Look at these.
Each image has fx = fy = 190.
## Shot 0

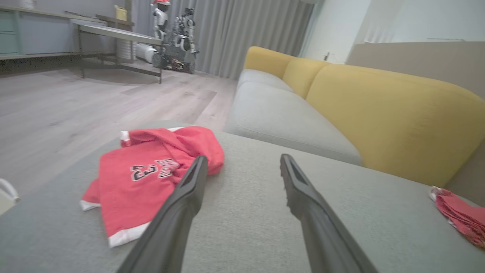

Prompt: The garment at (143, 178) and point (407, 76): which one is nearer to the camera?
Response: From the camera's viewpoint, the closer of the garment at (143, 178) and point (407, 76) is the garment at (143, 178).

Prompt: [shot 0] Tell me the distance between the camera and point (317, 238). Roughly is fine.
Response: The camera's distance to point (317, 238) comes out to 0.06 m.

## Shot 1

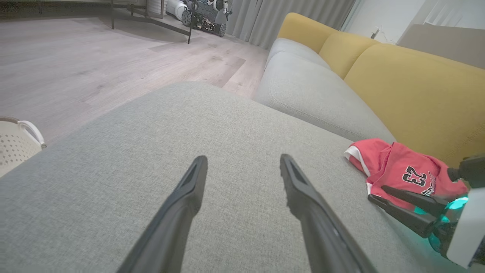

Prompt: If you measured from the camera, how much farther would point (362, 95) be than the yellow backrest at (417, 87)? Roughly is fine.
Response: The range offset of point (362, 95) beyond the yellow backrest at (417, 87) is 0.37 m.

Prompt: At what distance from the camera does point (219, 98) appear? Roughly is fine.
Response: The photo places point (219, 98) at a depth of 0.41 m.

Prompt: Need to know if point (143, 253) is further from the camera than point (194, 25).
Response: No.

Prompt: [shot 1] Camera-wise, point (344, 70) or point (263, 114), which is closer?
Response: Looking at point (344, 70) and point (263, 114), the camera sits closer to point (263, 114).

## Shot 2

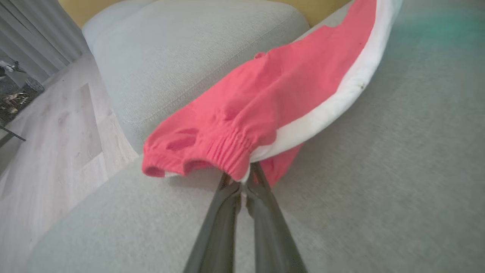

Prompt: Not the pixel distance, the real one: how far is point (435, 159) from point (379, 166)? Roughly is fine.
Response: Measured in 3D, the distance from point (435, 159) to point (379, 166) is 0.04 m.

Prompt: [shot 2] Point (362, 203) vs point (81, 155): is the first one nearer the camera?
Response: Yes.

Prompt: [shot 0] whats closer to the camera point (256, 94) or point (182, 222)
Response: Between point (256, 94) and point (182, 222), the one that comes first in depth is point (182, 222).

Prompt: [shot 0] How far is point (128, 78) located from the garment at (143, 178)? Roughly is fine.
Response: The estimated distance from the garment at (143, 178) to point (128, 78) is 2.24 m.

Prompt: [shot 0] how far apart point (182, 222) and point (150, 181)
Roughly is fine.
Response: A straight line from point (182, 222) to point (150, 181) would be 0.19 m long.

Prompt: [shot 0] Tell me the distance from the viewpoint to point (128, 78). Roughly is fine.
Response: Along the camera's viewing axis, point (128, 78) is 2.01 m out.

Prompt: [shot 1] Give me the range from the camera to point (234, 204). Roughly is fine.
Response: The range from the camera to point (234, 204) is 0.21 m.

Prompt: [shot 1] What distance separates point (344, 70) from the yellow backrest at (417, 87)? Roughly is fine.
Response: Going straight from point (344, 70) to the yellow backrest at (417, 87) covers 0.87 m.

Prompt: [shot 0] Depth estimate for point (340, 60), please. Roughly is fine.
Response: The distance from the camera to point (340, 60) is 1.84 m.

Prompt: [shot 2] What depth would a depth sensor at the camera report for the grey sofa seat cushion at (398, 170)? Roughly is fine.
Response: The camera's distance to the grey sofa seat cushion at (398, 170) comes out to 0.14 m.

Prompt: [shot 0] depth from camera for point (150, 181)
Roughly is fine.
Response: The distance from the camera to point (150, 181) is 0.24 m.

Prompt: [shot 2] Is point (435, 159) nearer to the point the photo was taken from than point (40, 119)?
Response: Yes.

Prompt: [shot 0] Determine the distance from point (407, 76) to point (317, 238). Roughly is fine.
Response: In the real scene, point (407, 76) and point (317, 238) are separated by 1.01 m, point to point.

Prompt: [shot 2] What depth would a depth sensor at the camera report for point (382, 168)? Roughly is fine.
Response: In camera coordinates, point (382, 168) has a depth of 0.14 m.

